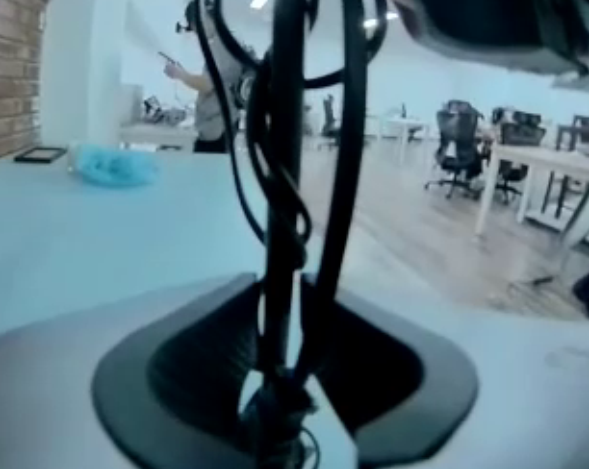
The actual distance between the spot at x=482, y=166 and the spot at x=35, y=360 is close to 160.6in.
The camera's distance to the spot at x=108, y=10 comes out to 30.3in.
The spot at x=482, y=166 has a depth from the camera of 128.5in.
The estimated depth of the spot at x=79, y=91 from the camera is 31.0in.
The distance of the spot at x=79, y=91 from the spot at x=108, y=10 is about 14.6in.
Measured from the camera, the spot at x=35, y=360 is 7.4in away.
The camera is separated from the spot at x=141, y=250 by 15.9in.
